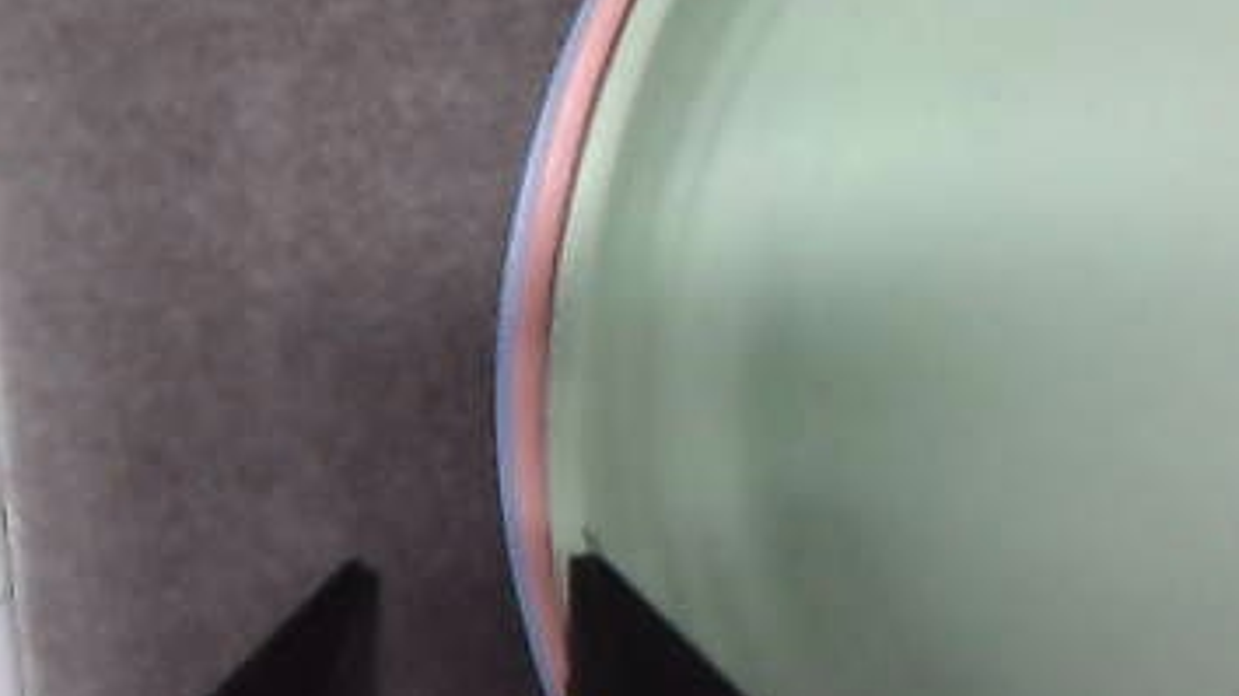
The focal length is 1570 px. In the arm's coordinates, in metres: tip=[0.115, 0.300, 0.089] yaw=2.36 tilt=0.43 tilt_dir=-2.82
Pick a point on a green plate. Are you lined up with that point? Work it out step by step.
Green plate: at (1072, 176)
Where the gripper would land: (358, 488)
Offset right in the image ≈ 0.084 m
Offset up in the image ≈ 0.038 m
Image right, in the arm's axes = (cos(yaw), sin(yaw)) = (cos(2.36), sin(2.36)) = (-0.710, 0.704)
Image up, in the arm's axes = (-sin(yaw), cos(yaw)) = (-0.704, -0.710)
Move = offset right × image right + offset up × image up = 0.084 × (-0.710, 0.704) + 0.038 × (-0.704, -0.710) = (-0.086, 0.032) m
Target = tip + move = (0.115, 0.300) + (-0.086, 0.032) = (0.029, 0.332) m
Length of the move = √((-0.086)² + 0.032²) = 0.092 m
Lined up (within 0.02 m)? 0.092 ≥ 0.02, so no
